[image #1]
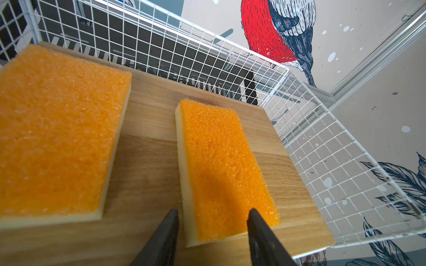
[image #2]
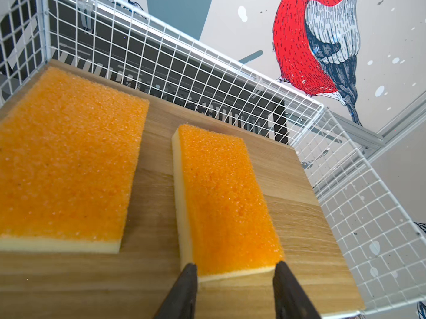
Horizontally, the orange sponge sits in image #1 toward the left.
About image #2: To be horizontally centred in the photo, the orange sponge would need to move right.
